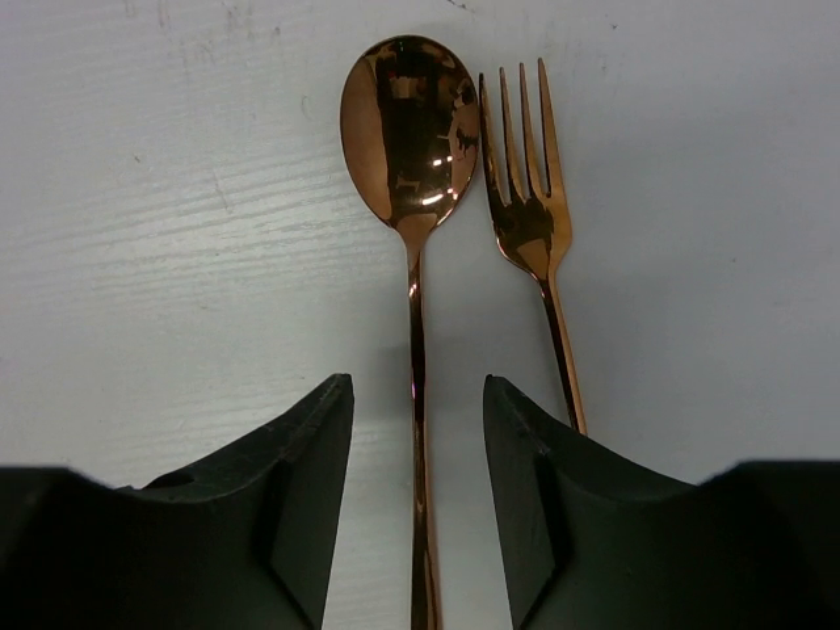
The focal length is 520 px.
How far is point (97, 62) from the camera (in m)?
0.15
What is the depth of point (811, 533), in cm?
3.1
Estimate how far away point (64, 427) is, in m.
0.17
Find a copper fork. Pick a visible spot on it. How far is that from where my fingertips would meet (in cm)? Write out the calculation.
Where the fingertips would meet: at (415, 385), depth ~ 14.9 cm
Copper fork: at (532, 223), depth ~ 15.7 cm
Ahead = object depth - fingertip depth = 15.7 - 14.9 = 0.8 cm
Right of the fingertips ~ 3.5 cm
Down from the fingertips ~ -4.8 cm
Straight-line distance = sqrt(ahead**2 + right**2 + down**2) = sqrt(0.8**2 + 3.5**2 + (-4.8)**2) = 6.0 cm
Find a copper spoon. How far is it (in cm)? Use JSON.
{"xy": [410, 104], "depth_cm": 14.1}
